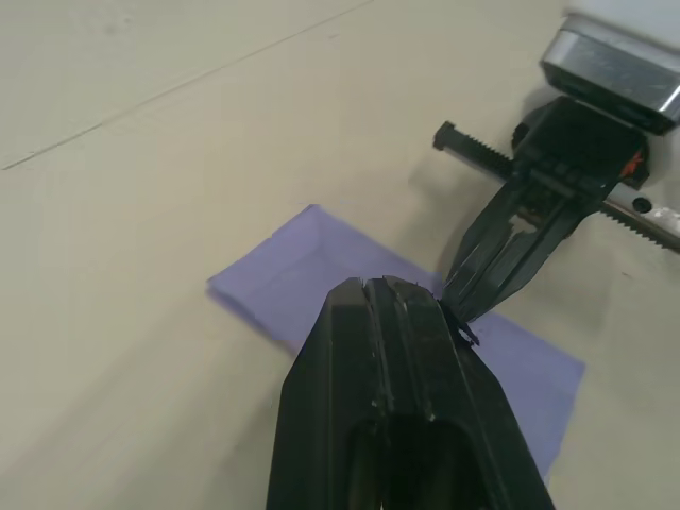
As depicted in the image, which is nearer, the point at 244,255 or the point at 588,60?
the point at 588,60

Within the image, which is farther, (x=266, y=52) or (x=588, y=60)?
(x=266, y=52)

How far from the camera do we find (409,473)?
0.059 m

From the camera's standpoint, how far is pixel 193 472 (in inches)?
5.29

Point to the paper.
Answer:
(309, 266)

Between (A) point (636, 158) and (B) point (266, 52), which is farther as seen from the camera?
(B) point (266, 52)

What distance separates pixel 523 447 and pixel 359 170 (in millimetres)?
202

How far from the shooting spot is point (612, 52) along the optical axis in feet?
0.392

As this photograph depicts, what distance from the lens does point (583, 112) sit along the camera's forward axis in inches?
6.14

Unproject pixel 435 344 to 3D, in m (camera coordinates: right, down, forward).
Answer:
(0.015, 0.014, 0.065)

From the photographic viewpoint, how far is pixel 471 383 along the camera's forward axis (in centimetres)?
6.2

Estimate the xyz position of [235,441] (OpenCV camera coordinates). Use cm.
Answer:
(-3.6, 6.4, 14.2)

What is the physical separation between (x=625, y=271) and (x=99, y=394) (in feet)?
0.853

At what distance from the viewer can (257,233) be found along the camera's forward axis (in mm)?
202

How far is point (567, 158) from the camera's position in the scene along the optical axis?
0.510 feet

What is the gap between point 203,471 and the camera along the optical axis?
0.443 ft

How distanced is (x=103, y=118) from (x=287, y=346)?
0.185 metres
